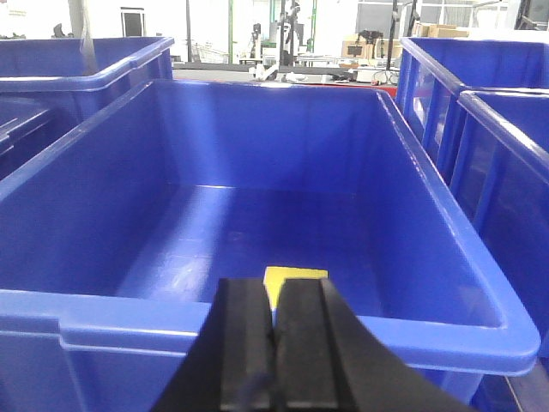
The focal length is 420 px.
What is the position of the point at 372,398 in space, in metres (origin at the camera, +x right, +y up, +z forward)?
(0.015, -0.032, 0.066)

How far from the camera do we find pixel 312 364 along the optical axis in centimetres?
8.0

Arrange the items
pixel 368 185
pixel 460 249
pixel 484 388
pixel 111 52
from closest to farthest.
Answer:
pixel 460 249, pixel 484 388, pixel 368 185, pixel 111 52

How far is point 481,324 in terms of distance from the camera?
0.816 feet

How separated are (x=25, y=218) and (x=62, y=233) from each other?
0.054m

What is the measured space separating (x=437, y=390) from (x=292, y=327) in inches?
1.22

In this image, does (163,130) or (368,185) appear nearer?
(368,185)

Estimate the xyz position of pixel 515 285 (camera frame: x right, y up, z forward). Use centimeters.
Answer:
(25.9, -10.0, 46.0)

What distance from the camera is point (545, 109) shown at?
61.8cm

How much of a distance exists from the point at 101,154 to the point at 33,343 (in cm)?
27.3

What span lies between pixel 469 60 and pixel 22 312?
1046 millimetres

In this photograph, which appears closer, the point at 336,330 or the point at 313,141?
the point at 336,330

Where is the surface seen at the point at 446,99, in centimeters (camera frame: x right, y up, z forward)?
(28.5, 15.5, 70.7)

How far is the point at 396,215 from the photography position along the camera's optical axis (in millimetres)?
450

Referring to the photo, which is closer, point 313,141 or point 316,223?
point 316,223

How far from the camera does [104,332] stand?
21.7 cm

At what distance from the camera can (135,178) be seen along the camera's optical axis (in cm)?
56.4

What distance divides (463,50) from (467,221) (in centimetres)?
83.2

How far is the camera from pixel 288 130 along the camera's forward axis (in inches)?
25.54

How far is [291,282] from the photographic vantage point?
0.351ft

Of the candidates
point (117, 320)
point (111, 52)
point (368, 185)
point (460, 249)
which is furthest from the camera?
point (111, 52)

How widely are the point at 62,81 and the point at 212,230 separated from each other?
0.265 m

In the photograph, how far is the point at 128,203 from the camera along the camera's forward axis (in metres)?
0.543
